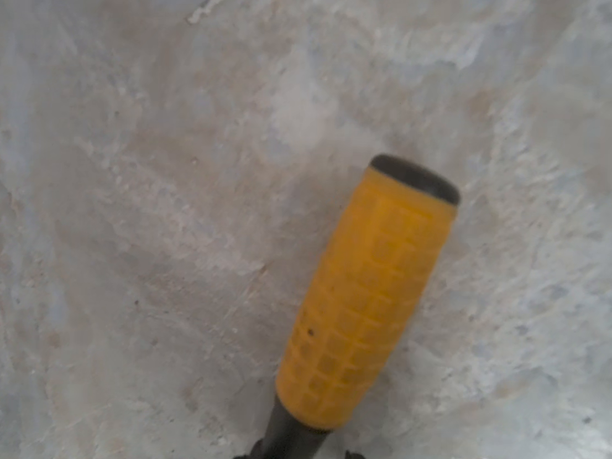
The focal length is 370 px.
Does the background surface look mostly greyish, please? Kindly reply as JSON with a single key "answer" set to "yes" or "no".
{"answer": "yes"}
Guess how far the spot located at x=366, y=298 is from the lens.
Its depth is about 7.4 cm.
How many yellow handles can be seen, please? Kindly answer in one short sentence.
There is one yellow handle.
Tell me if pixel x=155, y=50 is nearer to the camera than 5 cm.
No.
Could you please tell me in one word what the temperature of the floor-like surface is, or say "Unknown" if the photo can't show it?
Unknown
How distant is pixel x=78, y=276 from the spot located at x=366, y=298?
That's roughly 9.5 cm.
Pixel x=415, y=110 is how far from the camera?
Roughly 8.8 cm from the viewpoint.
